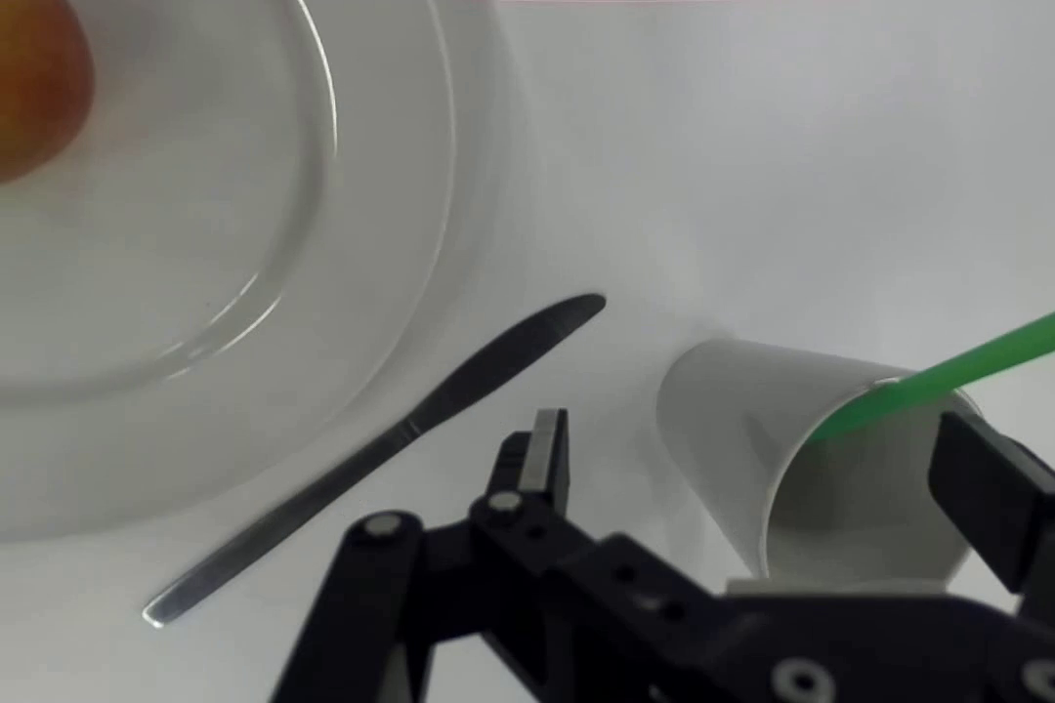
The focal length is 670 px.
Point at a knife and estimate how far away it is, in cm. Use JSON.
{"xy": [371, 456], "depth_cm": 25.5}
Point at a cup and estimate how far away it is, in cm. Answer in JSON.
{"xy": [737, 416], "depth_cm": 22.1}
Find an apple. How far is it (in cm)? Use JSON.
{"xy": [38, 89], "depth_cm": 15.0}
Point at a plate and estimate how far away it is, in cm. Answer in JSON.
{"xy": [390, 195], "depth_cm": 21.7}
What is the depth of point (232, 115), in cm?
20.6
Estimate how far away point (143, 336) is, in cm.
21.2
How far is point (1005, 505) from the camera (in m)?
0.132
